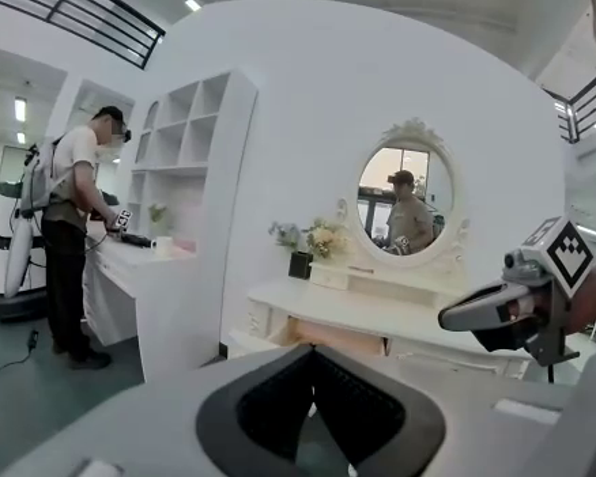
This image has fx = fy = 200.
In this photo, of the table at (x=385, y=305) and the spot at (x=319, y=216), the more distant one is the spot at (x=319, y=216).
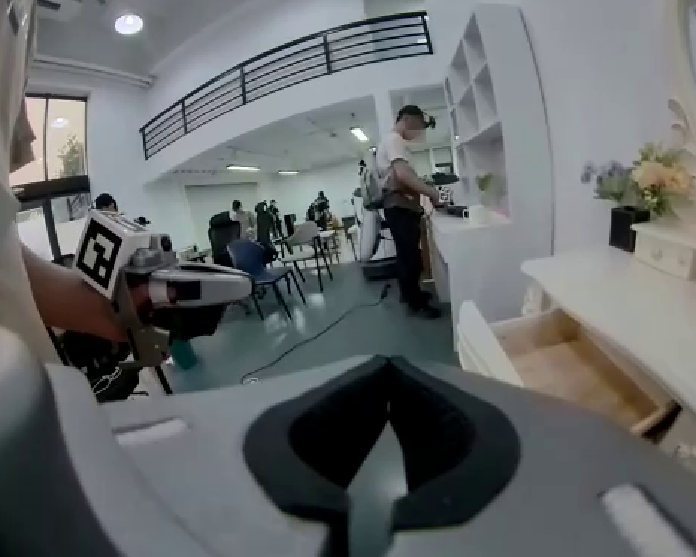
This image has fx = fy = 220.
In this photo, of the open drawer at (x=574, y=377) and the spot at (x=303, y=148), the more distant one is the spot at (x=303, y=148).
